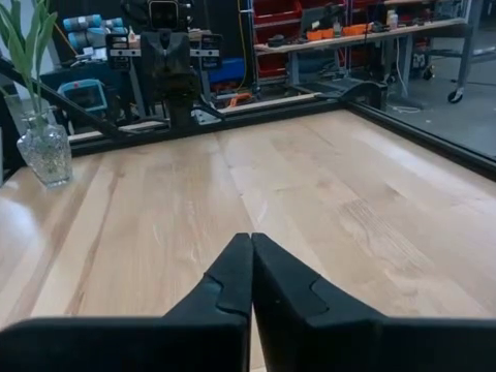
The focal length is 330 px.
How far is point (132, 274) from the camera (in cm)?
34.9
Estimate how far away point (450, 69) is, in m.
3.932
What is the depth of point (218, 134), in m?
0.720
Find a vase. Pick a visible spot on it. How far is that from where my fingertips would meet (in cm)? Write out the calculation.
Where the fingertips would meet: at (253, 244), depth ~ 10.9 cm
Vase: at (43, 145), depth ~ 55.5 cm
Forward = object depth - fingertip depth = 55.5 - 10.9 = 44.6 cm
Right of the fingertips ~ -30.6 cm
Down from the fingertips ~ -9.0 cm
Total distance = sqrt(forward**2 + right**2 + down**2) = sqrt(44.6**2 + (-30.6)**2 + (-9.0)**2) = 54.8 cm
